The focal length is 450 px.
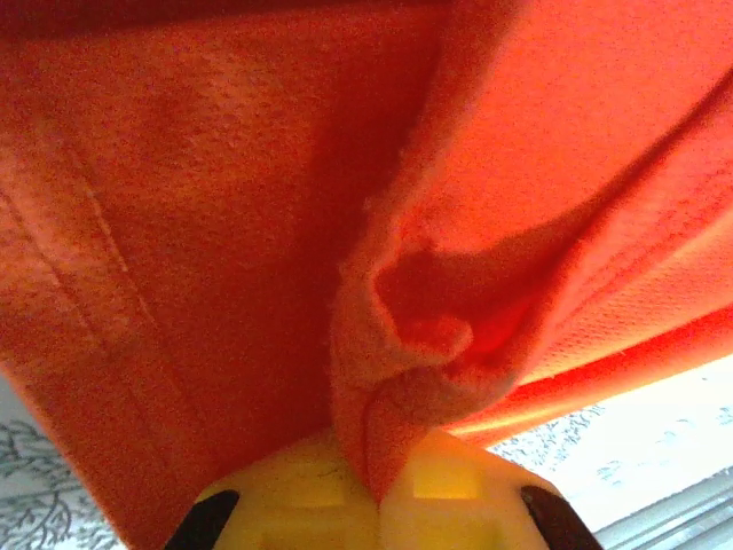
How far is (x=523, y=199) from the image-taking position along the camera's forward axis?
0.079 metres

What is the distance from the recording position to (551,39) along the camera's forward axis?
0.066 metres

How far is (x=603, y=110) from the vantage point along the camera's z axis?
77 millimetres

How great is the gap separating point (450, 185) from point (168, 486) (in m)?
0.074

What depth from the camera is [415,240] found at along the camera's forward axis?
75 mm

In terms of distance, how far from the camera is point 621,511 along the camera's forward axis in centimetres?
19.1

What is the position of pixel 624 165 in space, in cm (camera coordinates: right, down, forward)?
(4.9, -2.1, 8.4)

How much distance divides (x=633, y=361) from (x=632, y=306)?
0.024 metres

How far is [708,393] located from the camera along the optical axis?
166mm

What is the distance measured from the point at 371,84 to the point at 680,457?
8.31 inches

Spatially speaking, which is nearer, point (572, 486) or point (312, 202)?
point (312, 202)

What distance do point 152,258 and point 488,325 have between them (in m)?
0.062

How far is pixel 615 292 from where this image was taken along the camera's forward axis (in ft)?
0.321

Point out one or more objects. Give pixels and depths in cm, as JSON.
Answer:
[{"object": "t-shirt", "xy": [205, 206], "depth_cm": 6.1}]

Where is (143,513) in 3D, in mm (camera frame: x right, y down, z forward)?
(-42, 44, 82)

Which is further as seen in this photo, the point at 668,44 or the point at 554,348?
the point at 554,348

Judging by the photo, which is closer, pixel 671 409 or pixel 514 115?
pixel 514 115

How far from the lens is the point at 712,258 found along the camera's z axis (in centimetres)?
10.4
